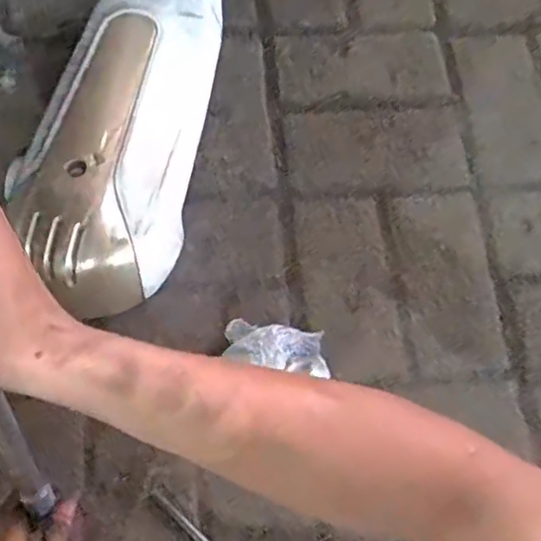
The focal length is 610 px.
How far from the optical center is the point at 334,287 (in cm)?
64.2

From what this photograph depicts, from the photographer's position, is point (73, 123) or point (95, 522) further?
point (73, 123)

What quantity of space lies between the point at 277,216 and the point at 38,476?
35.2cm

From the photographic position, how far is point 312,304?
0.639 meters

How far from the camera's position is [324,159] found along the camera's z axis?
2.276 feet

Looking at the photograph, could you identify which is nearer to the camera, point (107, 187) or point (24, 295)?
point (24, 295)

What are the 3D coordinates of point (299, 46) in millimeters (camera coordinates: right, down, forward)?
(33, -269, 766)

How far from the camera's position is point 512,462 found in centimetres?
30.5

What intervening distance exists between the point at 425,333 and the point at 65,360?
459 millimetres

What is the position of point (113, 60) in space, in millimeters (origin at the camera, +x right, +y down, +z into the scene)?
(-170, -224, 664)

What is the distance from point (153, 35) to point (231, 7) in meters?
0.141

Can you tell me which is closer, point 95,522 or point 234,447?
point 234,447

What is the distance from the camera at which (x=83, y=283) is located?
0.567 meters

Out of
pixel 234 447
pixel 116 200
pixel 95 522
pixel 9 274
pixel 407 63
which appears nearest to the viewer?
pixel 9 274

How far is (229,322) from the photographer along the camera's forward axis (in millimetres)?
610

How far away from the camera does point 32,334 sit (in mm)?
243

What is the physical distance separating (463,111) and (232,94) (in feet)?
0.859

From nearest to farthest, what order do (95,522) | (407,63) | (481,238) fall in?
(95,522) < (481,238) < (407,63)

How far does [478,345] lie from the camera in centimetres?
63.3

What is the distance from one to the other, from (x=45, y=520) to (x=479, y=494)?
32.5 cm

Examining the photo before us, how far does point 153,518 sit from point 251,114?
444 mm

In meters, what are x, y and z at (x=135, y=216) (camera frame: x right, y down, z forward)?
(-0.130, -0.051, 0.584)

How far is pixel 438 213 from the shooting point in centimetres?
67.2
